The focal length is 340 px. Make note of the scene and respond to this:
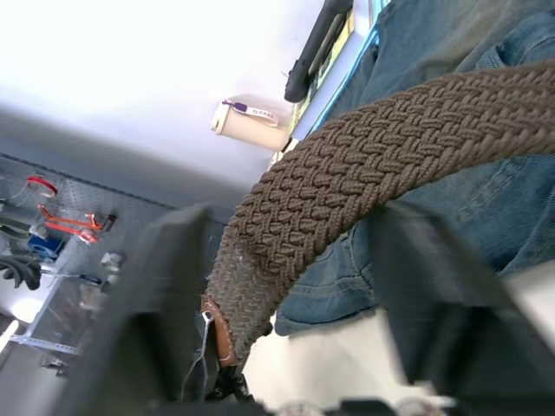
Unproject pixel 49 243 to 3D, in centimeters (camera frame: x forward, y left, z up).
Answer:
(123.0, 82.4, -14.2)

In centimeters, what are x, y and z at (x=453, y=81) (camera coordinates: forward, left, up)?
(9.0, -4.8, 3.3)

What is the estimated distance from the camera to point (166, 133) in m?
0.96

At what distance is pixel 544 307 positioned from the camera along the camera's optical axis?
0.16 meters

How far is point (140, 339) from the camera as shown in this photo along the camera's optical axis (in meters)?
0.07

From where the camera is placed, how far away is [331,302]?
350 millimetres

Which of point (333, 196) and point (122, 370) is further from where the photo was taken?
point (333, 196)

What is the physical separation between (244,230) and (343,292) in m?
0.26

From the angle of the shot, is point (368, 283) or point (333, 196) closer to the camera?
point (333, 196)

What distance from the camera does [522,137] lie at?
8.6 cm

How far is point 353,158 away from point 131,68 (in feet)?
2.85

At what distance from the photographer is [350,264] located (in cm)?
33.7

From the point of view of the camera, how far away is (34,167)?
94.2 cm

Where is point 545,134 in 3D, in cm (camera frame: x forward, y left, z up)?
(8.6, -7.0, 1.8)

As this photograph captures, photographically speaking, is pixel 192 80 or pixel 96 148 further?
pixel 96 148

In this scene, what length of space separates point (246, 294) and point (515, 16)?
26.7 cm

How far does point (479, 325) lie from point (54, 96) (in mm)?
1096

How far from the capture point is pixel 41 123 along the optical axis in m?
0.98

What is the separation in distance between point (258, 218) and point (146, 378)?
0.05 metres

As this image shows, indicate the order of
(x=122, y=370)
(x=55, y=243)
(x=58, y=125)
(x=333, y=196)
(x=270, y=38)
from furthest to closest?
(x=55, y=243) > (x=58, y=125) > (x=270, y=38) > (x=333, y=196) > (x=122, y=370)

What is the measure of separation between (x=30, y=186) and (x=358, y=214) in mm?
1185

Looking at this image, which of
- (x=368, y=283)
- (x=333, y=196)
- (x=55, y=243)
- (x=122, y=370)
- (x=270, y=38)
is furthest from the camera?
(x=55, y=243)

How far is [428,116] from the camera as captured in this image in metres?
0.09
